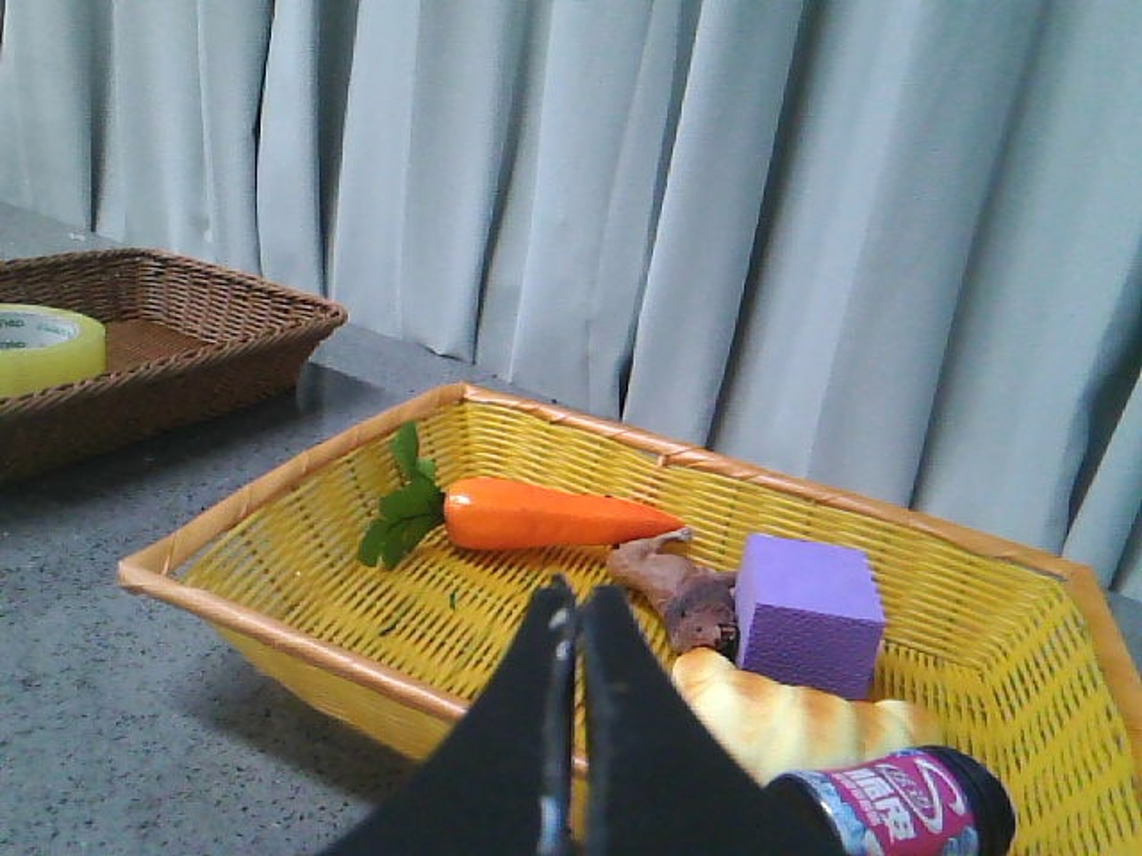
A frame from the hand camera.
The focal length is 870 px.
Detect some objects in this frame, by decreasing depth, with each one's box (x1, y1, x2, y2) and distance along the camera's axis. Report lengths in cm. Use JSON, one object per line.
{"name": "brown wicker basket", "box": [0, 248, 346, 483], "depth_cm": 72.3}
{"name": "gray curtain", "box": [0, 0, 1142, 597], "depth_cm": 61.1}
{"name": "green tape roll", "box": [0, 303, 107, 399], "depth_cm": 51.8}
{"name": "orange toy carrot", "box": [359, 423, 683, 567], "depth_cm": 48.2}
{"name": "yellow basket", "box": [120, 385, 1142, 856], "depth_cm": 44.9}
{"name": "purple box", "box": [735, 535, 885, 699], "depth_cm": 39.7}
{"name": "cream colored bread", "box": [673, 647, 942, 785], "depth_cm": 35.6}

